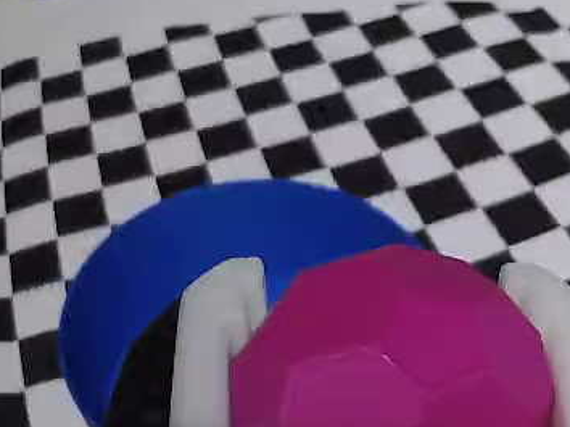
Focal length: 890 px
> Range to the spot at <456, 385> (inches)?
3.2 inches
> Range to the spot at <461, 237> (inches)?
11.4 inches
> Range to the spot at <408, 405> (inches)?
3.2 inches
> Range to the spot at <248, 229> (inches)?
10.8 inches
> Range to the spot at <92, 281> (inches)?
9.7 inches
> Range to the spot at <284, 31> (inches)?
15.3 inches
